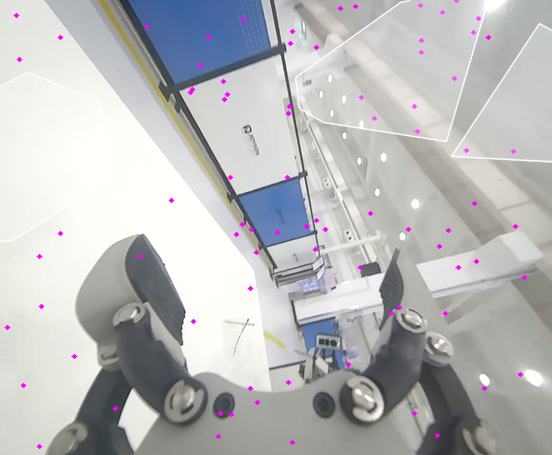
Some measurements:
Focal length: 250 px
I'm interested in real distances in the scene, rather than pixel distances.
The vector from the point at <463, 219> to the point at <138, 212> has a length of 4.1 m.
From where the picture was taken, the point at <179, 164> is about 2.1 m away.
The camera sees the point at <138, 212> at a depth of 0.4 m.
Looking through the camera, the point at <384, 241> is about 4.8 m away.
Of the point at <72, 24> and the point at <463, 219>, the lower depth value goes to the point at <72, 24>.
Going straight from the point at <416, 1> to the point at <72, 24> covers 3.8 m.
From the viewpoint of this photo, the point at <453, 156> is 3.1 m away.
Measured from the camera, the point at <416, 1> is 3.1 m away.
